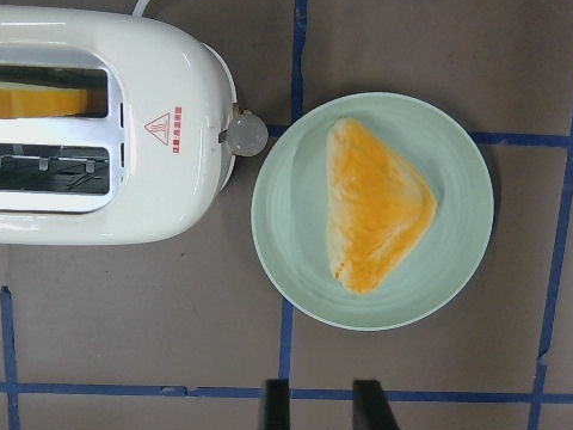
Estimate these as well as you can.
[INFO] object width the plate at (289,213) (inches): 7.8
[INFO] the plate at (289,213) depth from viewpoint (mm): 470
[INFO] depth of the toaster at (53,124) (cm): 30.3
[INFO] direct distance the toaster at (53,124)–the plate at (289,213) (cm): 21.9
